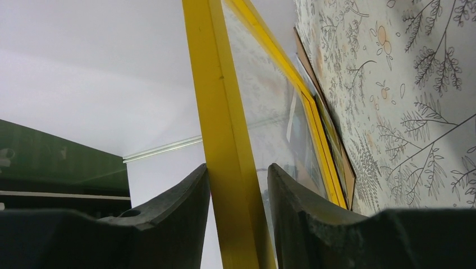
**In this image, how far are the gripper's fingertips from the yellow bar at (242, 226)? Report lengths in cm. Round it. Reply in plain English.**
Straight-line range from the fingertips to the yellow bar at (242, 226): 4 cm.

